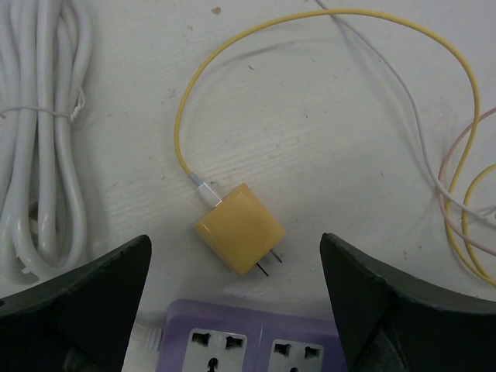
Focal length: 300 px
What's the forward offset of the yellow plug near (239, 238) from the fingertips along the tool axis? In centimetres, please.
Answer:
about 1.7 cm
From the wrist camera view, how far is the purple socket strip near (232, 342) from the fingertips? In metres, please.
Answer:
about 0.068 m
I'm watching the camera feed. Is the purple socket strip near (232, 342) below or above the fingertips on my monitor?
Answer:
below
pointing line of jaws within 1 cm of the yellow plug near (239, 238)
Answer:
no
